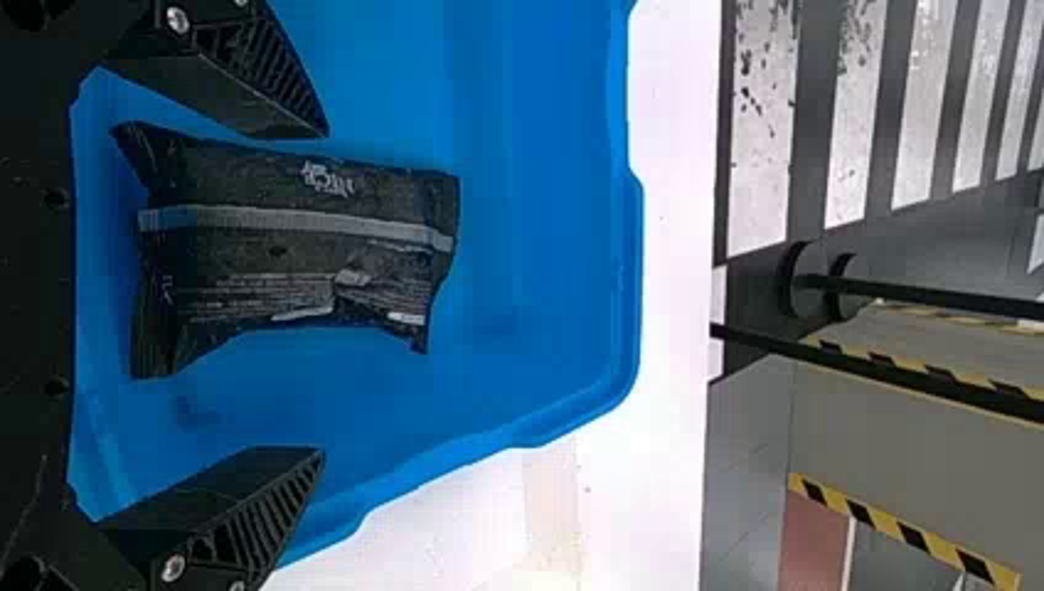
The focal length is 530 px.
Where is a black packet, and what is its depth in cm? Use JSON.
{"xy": [291, 240], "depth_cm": 21.6}
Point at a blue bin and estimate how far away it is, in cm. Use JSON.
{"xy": [473, 87], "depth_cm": 28.1}
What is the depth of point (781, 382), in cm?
223.5
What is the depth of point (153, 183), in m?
0.189
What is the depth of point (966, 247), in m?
3.615
